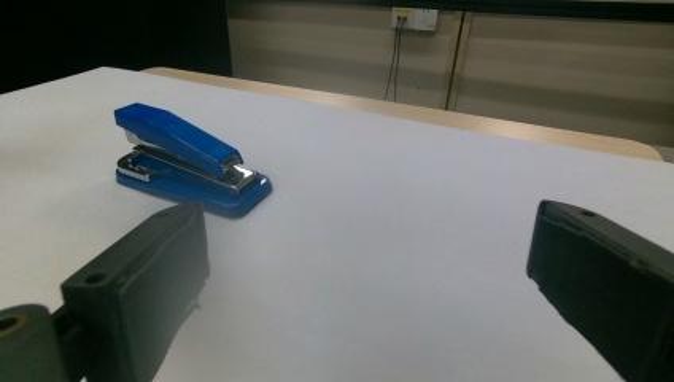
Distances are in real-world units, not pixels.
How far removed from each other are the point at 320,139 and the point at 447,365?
247 mm

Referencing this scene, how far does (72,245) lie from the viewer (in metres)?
0.227

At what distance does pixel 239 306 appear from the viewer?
7.39 inches

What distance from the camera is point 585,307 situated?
7.5 centimetres

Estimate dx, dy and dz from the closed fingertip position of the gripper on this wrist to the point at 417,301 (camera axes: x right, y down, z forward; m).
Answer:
(0.035, 0.054, 0.077)

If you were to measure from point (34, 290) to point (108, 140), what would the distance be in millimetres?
202

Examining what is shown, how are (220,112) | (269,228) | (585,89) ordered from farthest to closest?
(585,89)
(220,112)
(269,228)

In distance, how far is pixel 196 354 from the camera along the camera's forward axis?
6.52 inches

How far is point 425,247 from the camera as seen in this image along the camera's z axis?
8.81 inches

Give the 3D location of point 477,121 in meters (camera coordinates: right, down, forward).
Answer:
(0.183, -0.089, 0.446)

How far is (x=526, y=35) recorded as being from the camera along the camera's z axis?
1244 millimetres

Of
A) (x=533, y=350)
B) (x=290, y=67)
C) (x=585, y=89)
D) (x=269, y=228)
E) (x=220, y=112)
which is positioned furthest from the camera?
(x=290, y=67)

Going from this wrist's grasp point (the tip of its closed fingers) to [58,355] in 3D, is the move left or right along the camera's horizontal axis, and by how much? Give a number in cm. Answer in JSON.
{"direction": "left", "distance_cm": 5.1}

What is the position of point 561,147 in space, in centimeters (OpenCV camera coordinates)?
(22.2, -4.2, 33.7)

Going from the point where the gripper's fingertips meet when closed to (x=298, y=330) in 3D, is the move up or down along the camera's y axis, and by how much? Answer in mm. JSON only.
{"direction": "down", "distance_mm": 65}

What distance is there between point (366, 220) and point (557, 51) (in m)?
1.357

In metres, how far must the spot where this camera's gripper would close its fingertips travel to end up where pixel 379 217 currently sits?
0.140

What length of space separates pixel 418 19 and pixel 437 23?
0.073m

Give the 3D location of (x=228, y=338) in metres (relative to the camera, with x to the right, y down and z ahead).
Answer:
(-0.054, 0.074, 0.173)

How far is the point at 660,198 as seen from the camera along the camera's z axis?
266 millimetres

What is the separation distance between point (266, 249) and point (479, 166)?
0.201m

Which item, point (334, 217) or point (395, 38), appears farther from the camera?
point (395, 38)

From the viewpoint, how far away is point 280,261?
0.704 feet

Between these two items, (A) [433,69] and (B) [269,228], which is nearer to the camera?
(B) [269,228]

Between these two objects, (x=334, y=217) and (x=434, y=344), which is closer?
(x=434, y=344)

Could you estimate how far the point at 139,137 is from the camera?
0.910 ft

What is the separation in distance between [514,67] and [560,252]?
1.460 m
